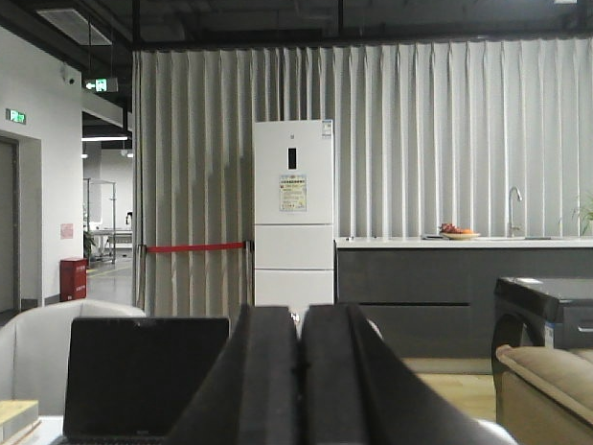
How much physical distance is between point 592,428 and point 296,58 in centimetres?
365.8

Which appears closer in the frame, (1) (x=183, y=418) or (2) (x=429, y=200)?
(1) (x=183, y=418)

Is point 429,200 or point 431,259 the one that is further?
point 429,200

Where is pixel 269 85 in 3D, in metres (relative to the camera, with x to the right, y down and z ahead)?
(-0.241, -1.226, 4.213)

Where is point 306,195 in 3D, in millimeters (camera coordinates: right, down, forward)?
(70, -201, 3459)

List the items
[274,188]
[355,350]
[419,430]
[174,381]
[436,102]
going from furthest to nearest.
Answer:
[436,102]
[274,188]
[174,381]
[355,350]
[419,430]

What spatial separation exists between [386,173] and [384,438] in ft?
13.626

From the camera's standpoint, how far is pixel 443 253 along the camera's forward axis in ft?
11.528

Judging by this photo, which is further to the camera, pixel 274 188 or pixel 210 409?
pixel 274 188

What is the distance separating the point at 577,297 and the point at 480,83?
273.3 centimetres

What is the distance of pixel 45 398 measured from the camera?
122.9cm

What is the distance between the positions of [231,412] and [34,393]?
138.1 centimetres

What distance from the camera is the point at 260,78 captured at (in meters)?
4.220

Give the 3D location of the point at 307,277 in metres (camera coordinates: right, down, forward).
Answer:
(0.085, 0.405, 3.482)

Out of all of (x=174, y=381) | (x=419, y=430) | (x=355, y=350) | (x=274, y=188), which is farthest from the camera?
(x=274, y=188)

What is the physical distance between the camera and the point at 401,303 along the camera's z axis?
352.1 cm

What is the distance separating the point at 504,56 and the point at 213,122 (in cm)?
256.6

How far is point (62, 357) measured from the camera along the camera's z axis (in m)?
1.266

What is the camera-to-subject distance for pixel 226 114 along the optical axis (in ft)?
13.931

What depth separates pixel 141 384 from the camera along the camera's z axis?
87.9 cm

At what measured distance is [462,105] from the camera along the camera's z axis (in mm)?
4051

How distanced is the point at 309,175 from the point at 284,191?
0.222m

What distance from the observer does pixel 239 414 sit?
78 millimetres
